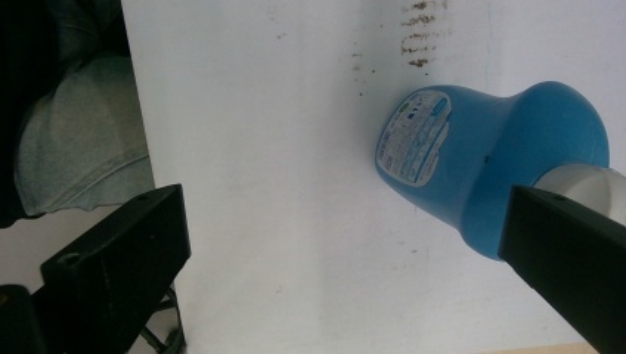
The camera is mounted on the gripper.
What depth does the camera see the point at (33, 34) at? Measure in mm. 319 mm.
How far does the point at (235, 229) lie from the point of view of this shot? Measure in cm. 29.9 cm.
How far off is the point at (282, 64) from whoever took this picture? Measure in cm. 26.8 cm.
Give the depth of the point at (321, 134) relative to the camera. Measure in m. 0.284 m.
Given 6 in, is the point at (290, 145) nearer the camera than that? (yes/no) No.
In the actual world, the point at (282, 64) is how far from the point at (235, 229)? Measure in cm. 15.4 cm.
